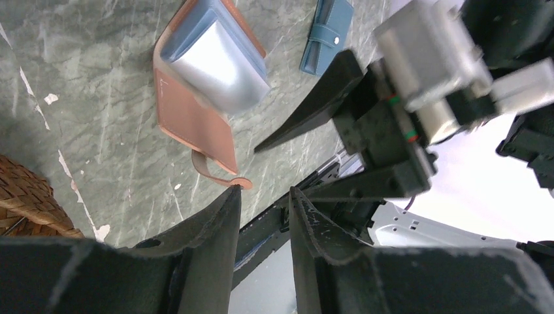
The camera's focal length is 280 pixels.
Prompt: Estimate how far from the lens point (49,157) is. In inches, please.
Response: 7.8

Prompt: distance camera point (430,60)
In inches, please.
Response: 4.4

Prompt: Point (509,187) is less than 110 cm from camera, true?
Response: Yes

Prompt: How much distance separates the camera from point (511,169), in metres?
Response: 0.585

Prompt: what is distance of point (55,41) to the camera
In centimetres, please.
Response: 17.8

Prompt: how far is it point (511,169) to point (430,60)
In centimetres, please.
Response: 64.2

